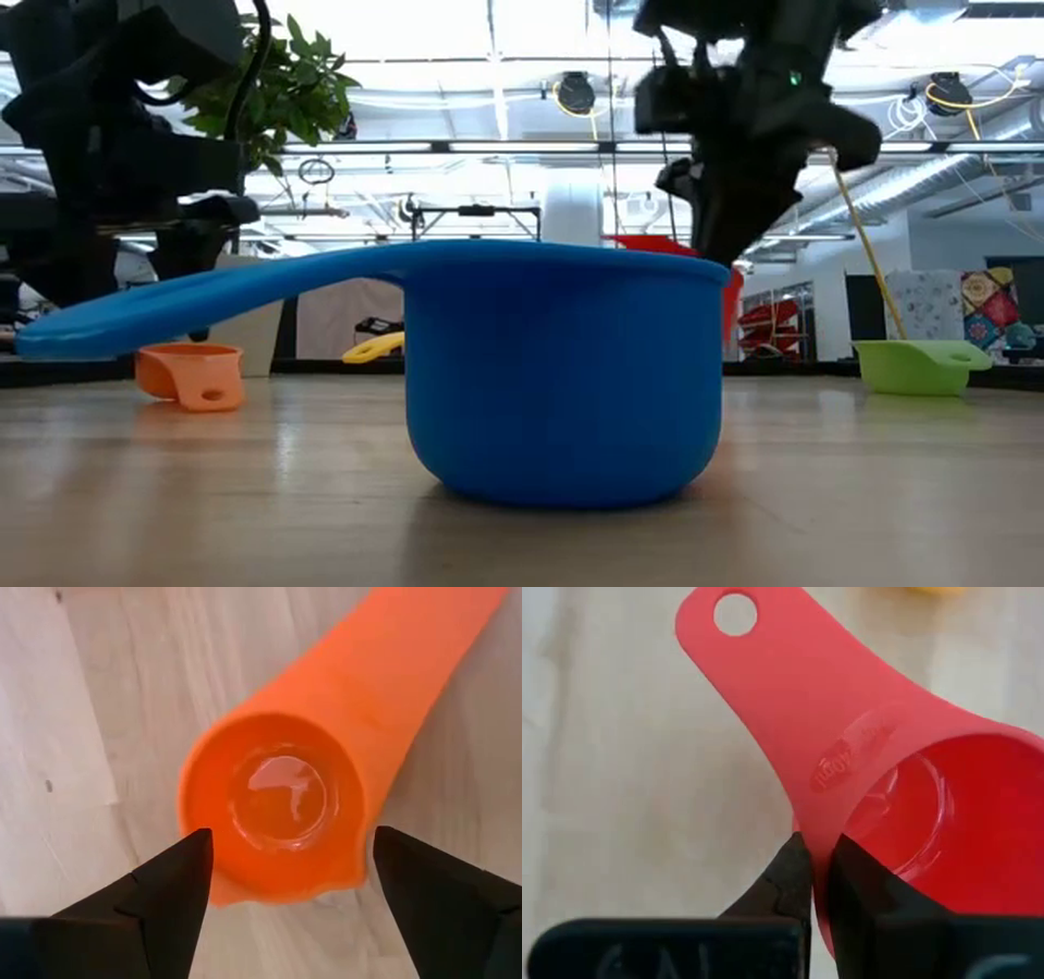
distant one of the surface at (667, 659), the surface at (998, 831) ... the surface at (667, 659)
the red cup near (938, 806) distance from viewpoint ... 129 mm
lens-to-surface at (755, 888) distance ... 69 mm
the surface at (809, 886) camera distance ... 71 mm
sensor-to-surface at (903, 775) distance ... 127 mm
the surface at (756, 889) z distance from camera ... 69 mm
